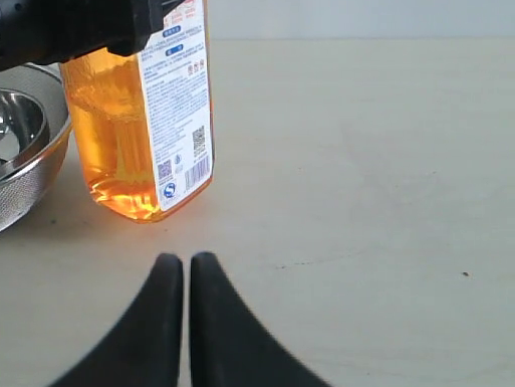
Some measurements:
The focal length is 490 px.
**What is the separation between the fingertips and the bottle at column 139, row 136?
A) 12.4 cm
B) 18.3 cm**
B

